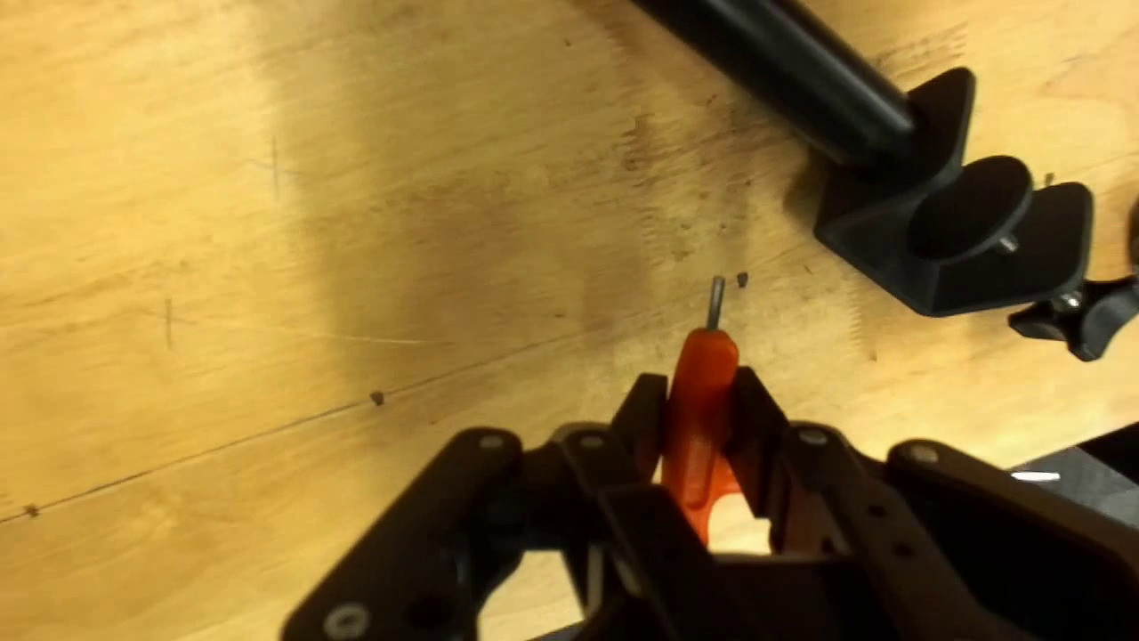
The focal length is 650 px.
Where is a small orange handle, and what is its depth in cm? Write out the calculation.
Position in the image: (698, 477)
Edge pixels: (663, 436), (728, 436)
Size in pixels = 728 - 663 = 65 px
Actual size ≈ 1.5 cm
Depth = focal length · actual size / size in pixels = 650 · 1.5 / 65 = 15.0 cm
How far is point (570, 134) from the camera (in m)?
0.230
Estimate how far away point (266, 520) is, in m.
0.265
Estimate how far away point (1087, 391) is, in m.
0.326
